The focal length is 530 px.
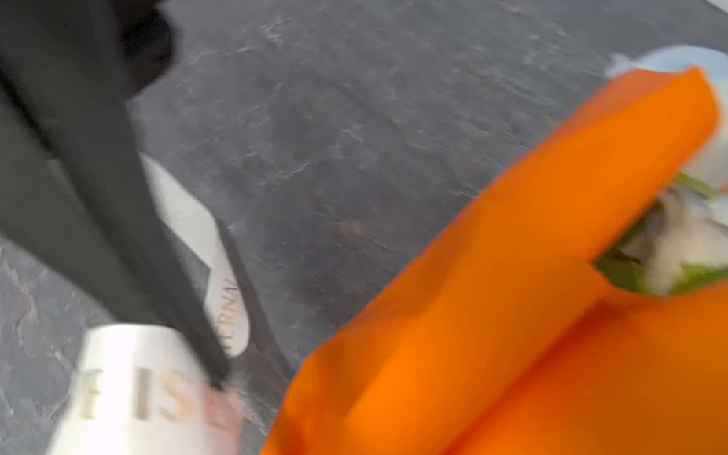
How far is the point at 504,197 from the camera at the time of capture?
25.0 centimetres

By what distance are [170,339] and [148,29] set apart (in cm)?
8.4

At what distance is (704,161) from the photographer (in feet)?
0.98

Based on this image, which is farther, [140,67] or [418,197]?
[418,197]

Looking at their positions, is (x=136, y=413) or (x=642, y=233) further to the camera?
(x=642, y=233)

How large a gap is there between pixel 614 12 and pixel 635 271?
0.946 feet

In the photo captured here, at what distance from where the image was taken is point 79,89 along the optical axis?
0.09m

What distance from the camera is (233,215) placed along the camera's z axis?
354 mm

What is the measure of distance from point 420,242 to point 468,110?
12.2cm

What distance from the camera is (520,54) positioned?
1.574ft

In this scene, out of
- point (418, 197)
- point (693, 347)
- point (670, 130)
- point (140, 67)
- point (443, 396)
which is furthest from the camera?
point (418, 197)

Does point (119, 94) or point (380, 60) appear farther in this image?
point (380, 60)

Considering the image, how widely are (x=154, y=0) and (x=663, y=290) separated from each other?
26.2 cm

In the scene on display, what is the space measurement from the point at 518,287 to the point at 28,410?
0.26m

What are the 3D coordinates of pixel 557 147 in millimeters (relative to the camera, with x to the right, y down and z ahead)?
(77, -30, 261)

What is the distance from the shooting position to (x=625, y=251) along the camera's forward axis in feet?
1.03

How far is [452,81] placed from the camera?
1.486ft

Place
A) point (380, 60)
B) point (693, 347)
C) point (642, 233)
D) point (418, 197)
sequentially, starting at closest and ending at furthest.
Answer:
point (693, 347) → point (642, 233) → point (418, 197) → point (380, 60)

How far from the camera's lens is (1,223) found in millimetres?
83

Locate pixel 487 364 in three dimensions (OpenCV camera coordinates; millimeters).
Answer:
(36, 41, 177)

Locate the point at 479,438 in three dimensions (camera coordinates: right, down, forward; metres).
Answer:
(0.040, 0.072, 0.202)

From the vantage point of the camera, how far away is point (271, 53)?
45.7 centimetres

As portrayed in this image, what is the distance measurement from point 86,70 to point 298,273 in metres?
0.25
